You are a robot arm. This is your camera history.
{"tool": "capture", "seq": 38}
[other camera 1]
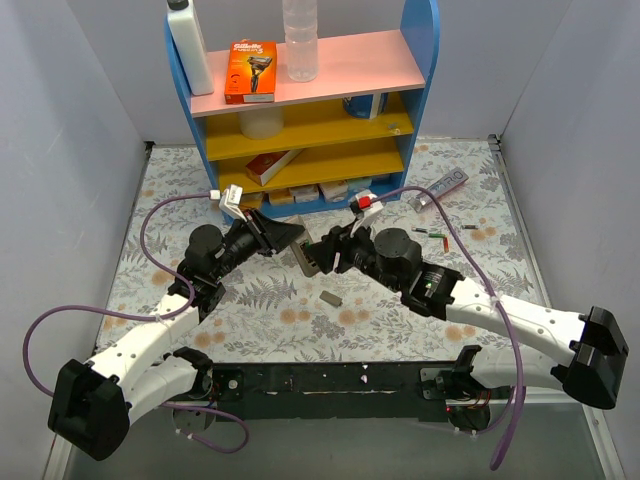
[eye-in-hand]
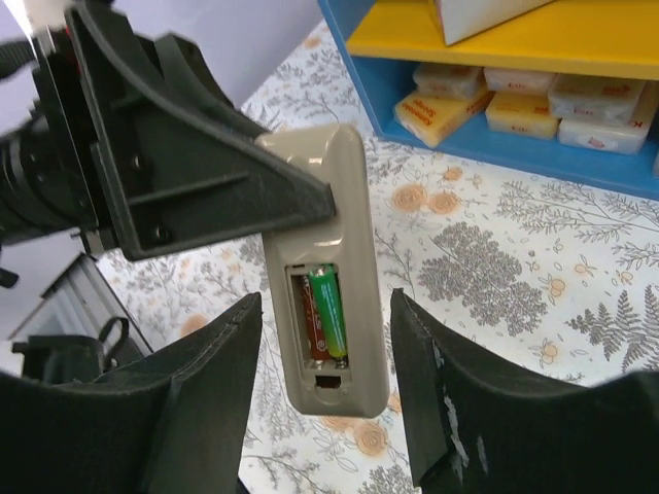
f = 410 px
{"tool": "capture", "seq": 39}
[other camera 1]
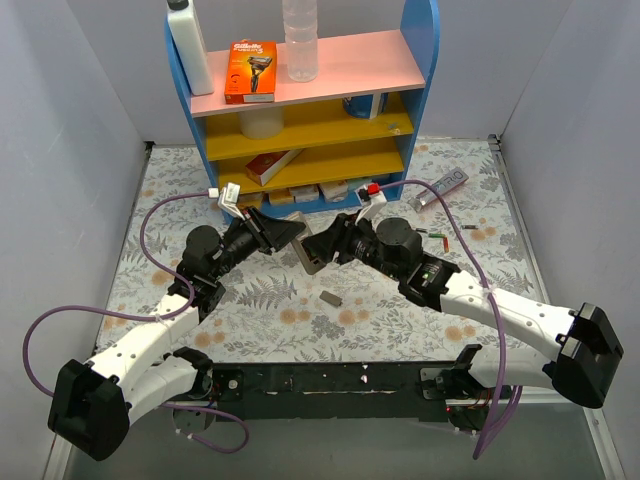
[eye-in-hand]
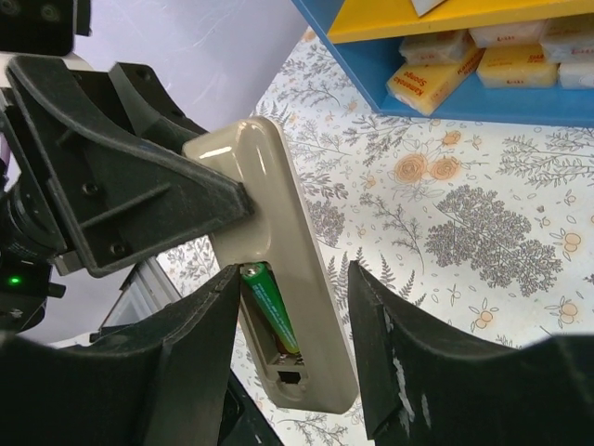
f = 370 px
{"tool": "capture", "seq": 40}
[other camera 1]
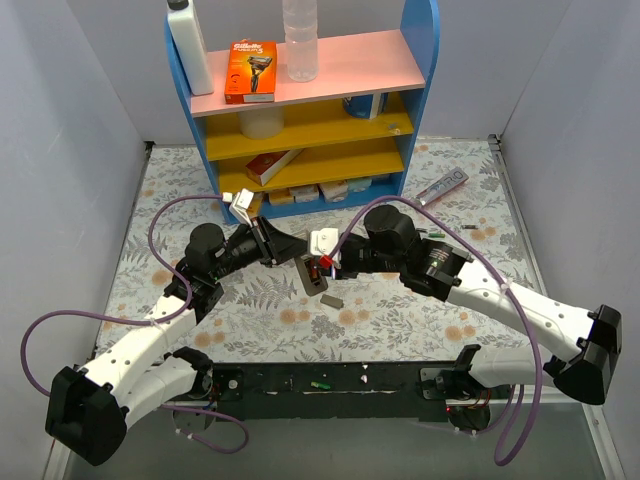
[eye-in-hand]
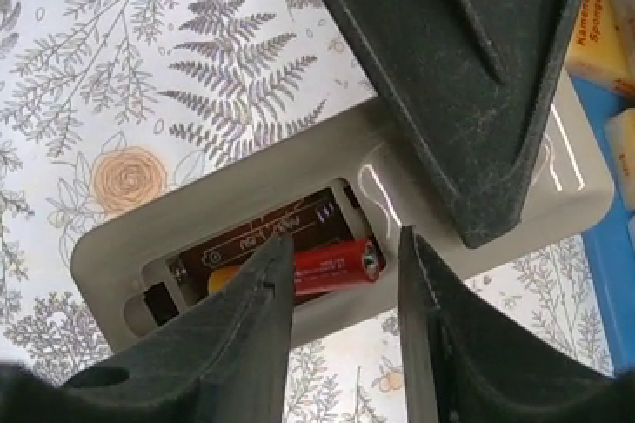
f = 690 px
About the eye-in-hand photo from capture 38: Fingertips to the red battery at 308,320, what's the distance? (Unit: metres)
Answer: 0.033 m.
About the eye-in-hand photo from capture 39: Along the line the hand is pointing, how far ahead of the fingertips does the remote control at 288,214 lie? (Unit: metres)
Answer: 0.013 m.
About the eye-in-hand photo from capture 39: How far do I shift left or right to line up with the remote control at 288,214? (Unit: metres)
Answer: 0.002 m left.
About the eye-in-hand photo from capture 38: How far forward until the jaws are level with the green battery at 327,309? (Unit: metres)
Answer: 0.009 m.
